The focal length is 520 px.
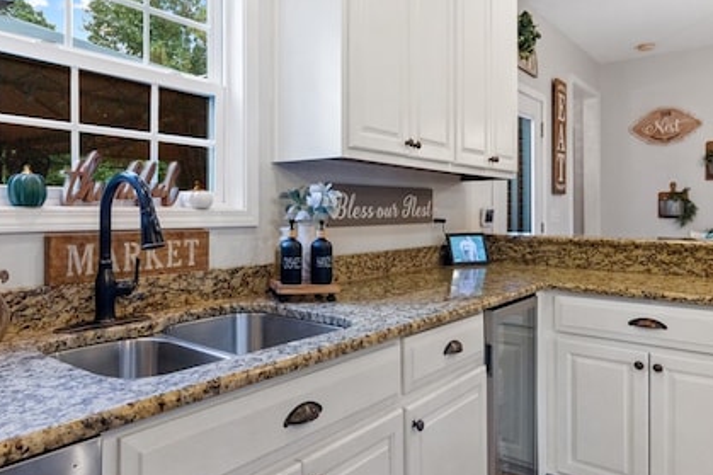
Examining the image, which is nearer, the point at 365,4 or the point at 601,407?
the point at 365,4

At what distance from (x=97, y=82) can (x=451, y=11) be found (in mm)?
1560

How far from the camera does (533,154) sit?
427 centimetres

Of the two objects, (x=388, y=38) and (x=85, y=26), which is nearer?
(x=85, y=26)

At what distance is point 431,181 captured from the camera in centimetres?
289

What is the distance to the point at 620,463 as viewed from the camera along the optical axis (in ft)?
7.52

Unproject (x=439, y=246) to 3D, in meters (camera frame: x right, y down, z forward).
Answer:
(0.44, 0.04, 2.97)

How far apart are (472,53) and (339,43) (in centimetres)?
96

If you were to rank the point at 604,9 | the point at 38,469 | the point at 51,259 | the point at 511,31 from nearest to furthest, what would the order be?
the point at 38,469
the point at 51,259
the point at 511,31
the point at 604,9

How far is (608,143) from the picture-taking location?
5825 millimetres

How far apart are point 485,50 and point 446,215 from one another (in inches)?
36.0

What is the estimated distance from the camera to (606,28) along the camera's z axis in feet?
15.0

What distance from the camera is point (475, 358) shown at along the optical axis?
187 cm

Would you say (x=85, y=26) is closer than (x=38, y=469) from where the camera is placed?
No

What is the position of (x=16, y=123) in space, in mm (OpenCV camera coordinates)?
(-912, -305, 1285)

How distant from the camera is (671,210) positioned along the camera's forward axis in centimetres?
552

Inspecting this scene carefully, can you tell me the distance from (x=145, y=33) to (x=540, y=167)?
345 cm

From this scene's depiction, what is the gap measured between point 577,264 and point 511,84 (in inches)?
39.4

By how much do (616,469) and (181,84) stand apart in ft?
7.35

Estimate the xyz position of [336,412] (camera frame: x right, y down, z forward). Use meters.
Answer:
(-0.05, 0.41, 1.26)

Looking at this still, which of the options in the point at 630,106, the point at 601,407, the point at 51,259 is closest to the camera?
the point at 51,259

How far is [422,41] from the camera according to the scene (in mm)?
2156

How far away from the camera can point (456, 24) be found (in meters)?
2.37
